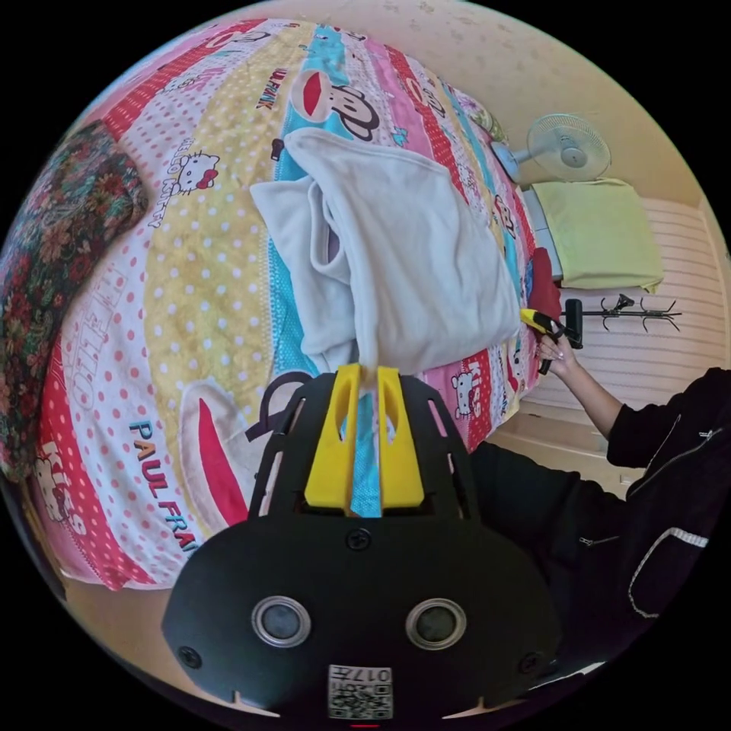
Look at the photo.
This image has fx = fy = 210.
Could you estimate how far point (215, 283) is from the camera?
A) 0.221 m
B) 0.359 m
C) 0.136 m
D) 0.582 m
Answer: C)
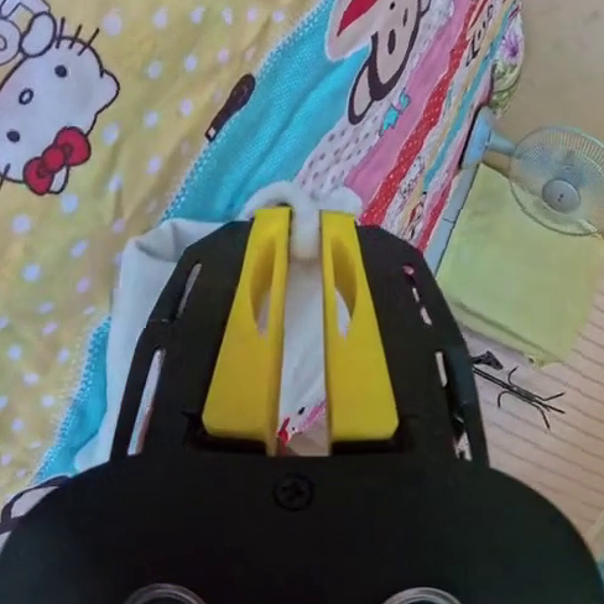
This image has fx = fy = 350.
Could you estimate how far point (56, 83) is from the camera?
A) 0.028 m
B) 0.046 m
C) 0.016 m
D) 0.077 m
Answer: D)
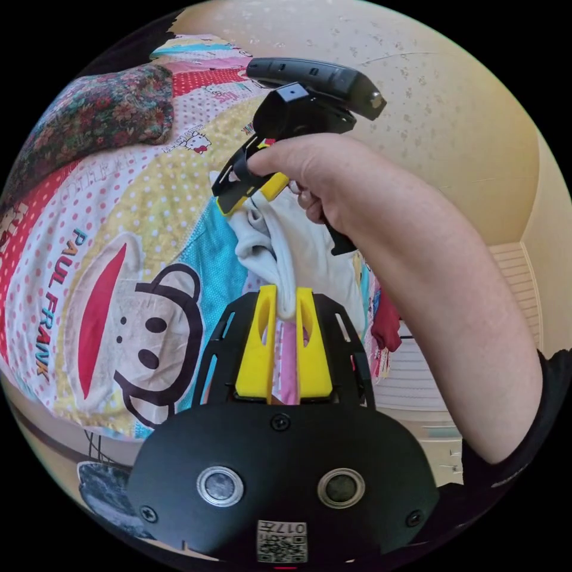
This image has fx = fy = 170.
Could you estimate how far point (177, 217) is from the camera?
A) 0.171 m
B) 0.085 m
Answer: A)
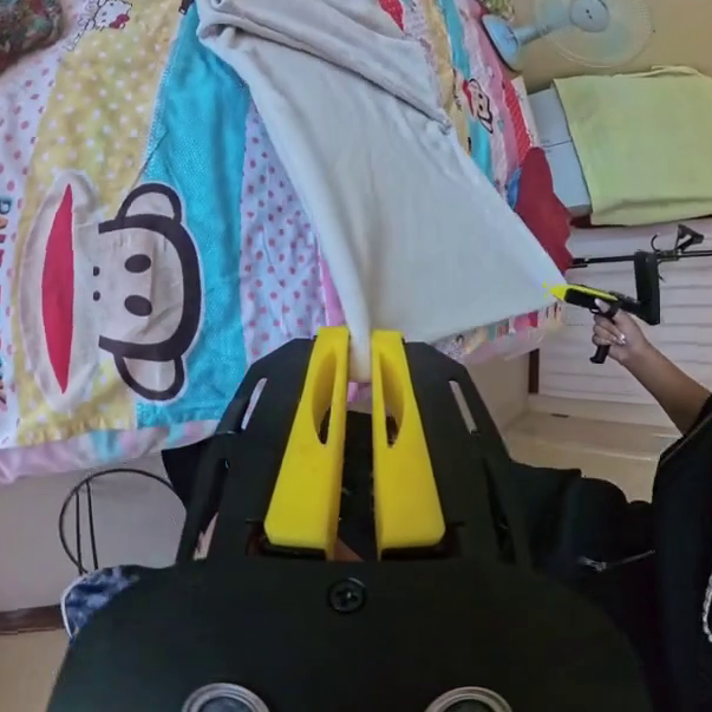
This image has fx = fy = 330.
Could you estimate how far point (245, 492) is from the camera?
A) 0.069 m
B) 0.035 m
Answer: A)
